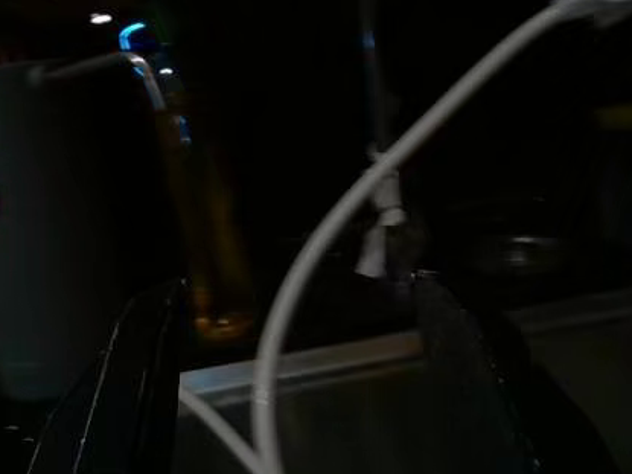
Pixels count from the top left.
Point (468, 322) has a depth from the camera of 9 cm.
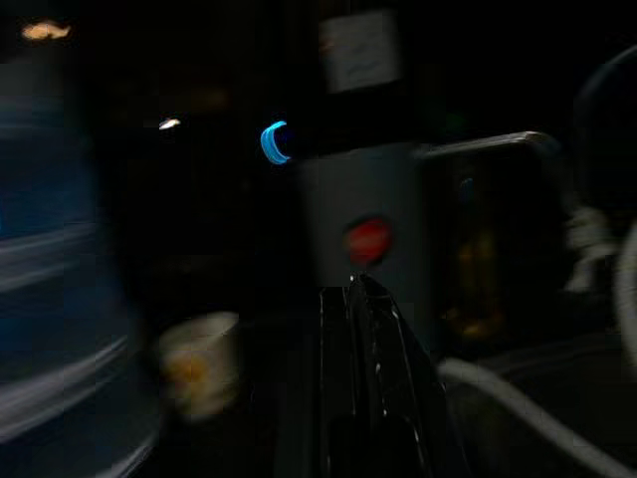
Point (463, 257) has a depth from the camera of 47 cm.
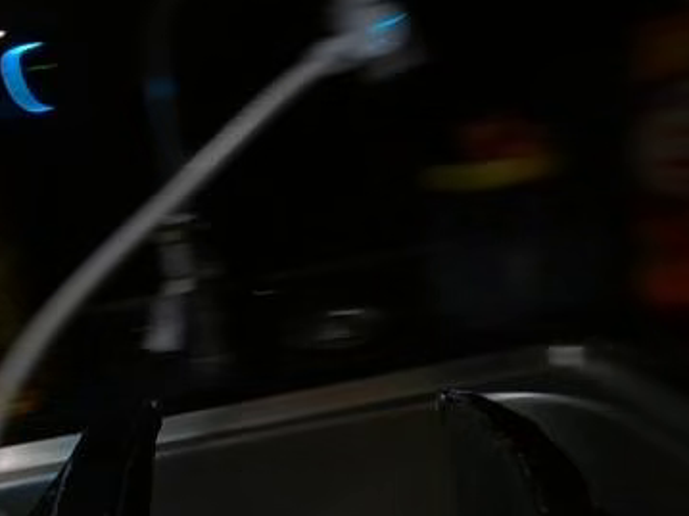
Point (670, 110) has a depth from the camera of 54 cm.
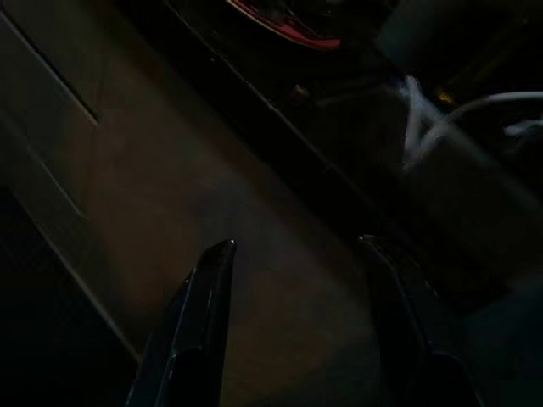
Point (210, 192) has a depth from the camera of 42 cm.
